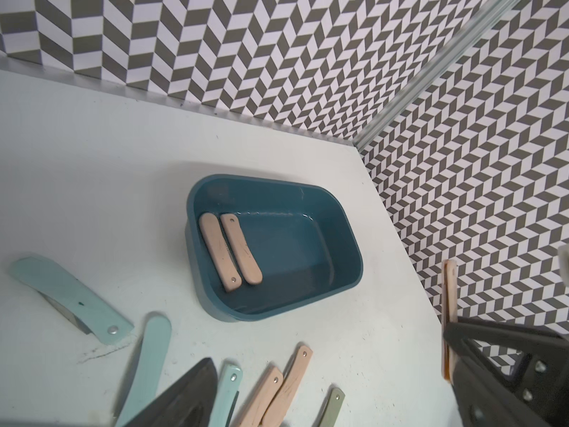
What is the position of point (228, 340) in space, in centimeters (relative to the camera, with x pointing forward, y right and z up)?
(28.7, -6.3, -14.1)

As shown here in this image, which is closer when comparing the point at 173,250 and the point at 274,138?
the point at 173,250

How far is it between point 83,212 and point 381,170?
2.256 ft

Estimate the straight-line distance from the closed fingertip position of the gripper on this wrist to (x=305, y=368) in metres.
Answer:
0.259

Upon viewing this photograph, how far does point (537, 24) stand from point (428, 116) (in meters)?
0.246

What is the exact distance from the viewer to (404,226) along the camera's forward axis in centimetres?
68.3

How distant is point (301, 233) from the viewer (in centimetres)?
42.9

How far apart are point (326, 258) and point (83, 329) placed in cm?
32.2

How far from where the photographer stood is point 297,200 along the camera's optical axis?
41.6 centimetres

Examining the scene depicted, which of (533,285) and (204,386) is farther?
(533,285)

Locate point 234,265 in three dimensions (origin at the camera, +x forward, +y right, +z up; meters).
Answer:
(0.328, -0.062, -0.067)

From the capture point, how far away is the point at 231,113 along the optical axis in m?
0.493

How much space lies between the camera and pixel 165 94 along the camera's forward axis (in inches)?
16.45

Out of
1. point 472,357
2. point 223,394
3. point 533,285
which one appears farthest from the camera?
point 533,285

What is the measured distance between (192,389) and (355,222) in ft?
1.647

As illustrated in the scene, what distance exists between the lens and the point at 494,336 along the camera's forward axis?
0.156 meters

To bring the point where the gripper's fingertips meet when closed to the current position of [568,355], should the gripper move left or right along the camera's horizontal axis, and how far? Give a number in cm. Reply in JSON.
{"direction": "right", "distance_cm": 16.8}

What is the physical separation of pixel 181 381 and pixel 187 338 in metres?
0.213

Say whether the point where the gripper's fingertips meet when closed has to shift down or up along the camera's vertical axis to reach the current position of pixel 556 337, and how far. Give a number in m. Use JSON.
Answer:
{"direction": "down", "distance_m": 0.029}

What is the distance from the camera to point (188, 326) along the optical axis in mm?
274

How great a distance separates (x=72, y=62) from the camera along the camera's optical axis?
13.75 inches

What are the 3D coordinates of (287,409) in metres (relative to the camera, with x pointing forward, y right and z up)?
(0.275, 0.004, -0.219)

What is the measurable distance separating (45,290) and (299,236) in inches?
11.62

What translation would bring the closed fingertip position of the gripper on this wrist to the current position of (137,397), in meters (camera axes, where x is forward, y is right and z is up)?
(0.133, -0.142, -0.095)

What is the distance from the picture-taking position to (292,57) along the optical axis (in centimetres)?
43.9

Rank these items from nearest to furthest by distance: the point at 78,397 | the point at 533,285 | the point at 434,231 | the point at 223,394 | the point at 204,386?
the point at 204,386
the point at 78,397
the point at 223,394
the point at 533,285
the point at 434,231

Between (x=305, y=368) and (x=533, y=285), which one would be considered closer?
(x=305, y=368)
